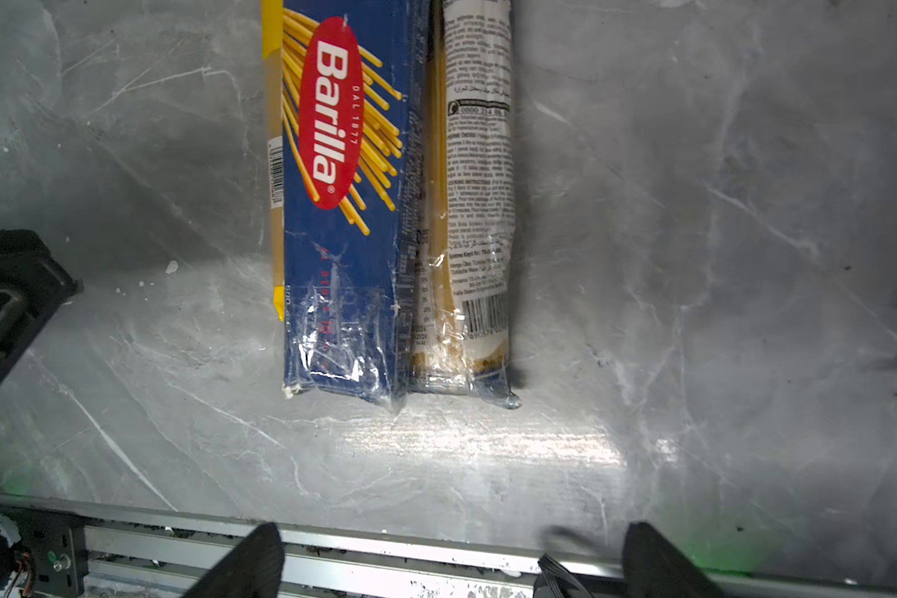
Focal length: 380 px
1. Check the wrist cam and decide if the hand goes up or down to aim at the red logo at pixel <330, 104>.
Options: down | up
up
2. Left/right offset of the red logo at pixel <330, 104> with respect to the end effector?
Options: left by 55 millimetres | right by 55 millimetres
left by 55 millimetres
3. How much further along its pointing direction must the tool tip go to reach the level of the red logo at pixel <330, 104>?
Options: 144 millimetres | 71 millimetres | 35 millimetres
144 millimetres
